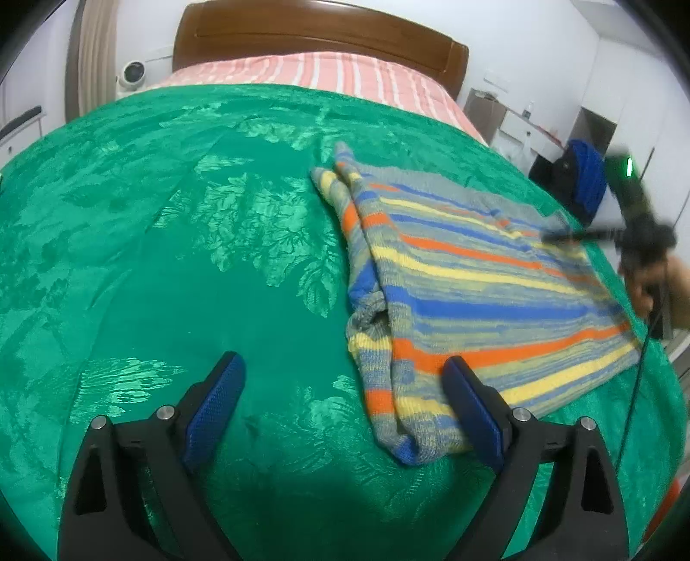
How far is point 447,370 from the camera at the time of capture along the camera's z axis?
0.10m

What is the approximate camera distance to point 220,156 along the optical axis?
21.3cm

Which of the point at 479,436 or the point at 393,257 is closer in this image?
the point at 479,436

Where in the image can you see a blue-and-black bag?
(581, 181)

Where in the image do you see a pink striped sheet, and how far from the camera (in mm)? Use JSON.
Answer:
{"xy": [311, 75], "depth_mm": 943}

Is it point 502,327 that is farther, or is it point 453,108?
point 453,108

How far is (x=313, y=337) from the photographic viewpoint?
0.11 metres

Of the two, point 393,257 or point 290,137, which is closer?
point 393,257

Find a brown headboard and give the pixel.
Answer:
(319,32)

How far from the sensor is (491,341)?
127 mm

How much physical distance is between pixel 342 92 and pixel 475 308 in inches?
45.06

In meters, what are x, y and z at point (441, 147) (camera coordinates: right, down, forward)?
(0.200, -0.276, 0.458)

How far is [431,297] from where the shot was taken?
135 mm

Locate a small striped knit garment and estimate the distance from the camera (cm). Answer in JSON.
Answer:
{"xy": [469, 294], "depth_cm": 14.7}

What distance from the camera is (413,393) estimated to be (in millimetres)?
95

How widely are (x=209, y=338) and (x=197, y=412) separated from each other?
0.04 meters

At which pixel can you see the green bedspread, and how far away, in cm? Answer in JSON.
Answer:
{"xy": [181, 241], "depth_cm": 13.0}

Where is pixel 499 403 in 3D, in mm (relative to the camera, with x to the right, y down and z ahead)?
(51, 38, 69)

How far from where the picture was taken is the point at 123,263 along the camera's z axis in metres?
0.11

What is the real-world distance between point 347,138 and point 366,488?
377 mm

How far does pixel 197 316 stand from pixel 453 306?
0.13 meters

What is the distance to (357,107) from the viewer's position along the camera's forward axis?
567mm
